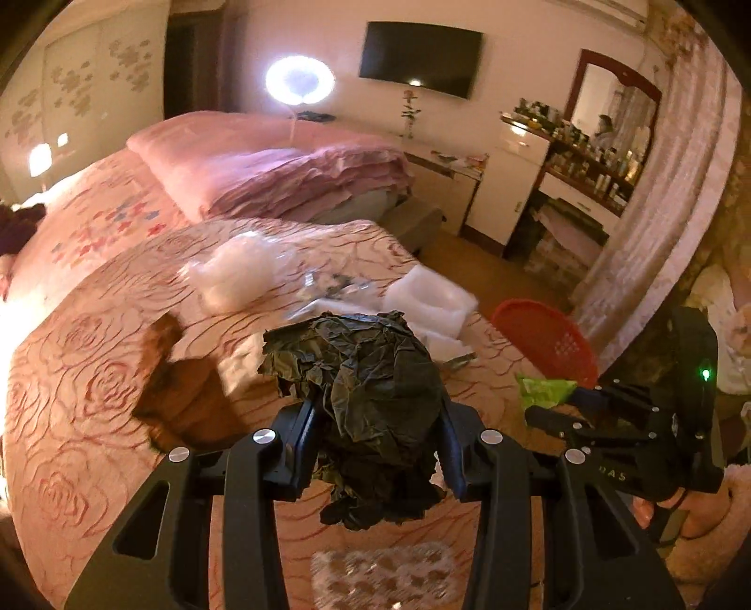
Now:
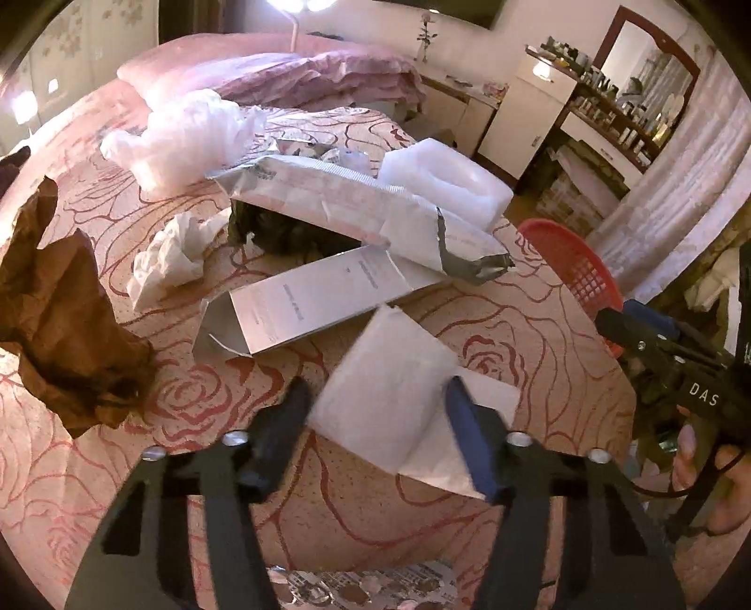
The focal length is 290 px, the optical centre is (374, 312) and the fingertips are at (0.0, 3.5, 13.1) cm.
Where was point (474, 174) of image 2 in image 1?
[450, 292]
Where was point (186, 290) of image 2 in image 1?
[263, 386]
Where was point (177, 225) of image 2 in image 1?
[255, 344]
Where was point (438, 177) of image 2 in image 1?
[423, 302]
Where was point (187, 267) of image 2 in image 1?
[267, 374]
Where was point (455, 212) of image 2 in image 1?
[435, 330]
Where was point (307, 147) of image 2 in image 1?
[332, 278]
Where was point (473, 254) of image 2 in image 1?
[447, 357]
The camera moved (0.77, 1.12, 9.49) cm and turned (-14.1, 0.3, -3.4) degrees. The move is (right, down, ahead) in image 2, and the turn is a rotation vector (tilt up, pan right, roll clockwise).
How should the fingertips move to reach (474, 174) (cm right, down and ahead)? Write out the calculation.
Match in image 1: (450, 292)
Lens distortion: too large to triangulate
Depth by eye ≈ 17.6 cm
Right of the camera ≈ 6.9 cm
Down from the camera ≈ -9.6 cm
Offset = (right, down, depth) - fingertips = (6.9, -9.6, 17.6) - (0.0, 3.5, 13.1) = (6.9, -13.1, 4.5) cm
Between the fingers? no
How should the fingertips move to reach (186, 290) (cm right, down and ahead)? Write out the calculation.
Match in image 1: (263, 386)
Lens distortion: too large to triangulate
Depth by eye ≈ 13.4 cm
Right of the camera ≈ -10.3 cm
Down from the camera ≈ -1.2 cm
Offset = (right, down, depth) - fingertips = (-10.3, -1.2, 13.4) - (0.0, 3.5, 13.1) = (-10.3, -4.7, 0.3) cm
Between the fingers? no
